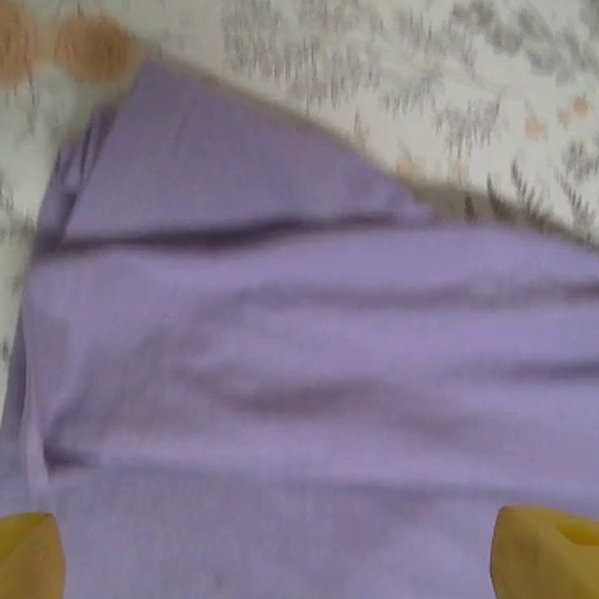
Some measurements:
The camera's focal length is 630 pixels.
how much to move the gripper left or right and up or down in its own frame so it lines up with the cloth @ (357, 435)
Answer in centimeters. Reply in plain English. To line the gripper up with the cloth @ (357, 435) in its own frame, it should move 3.7cm right and 9.4cm down.
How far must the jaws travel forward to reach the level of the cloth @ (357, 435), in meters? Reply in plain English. The axial distance from the jaws to the cloth @ (357, 435) is 0.148m.
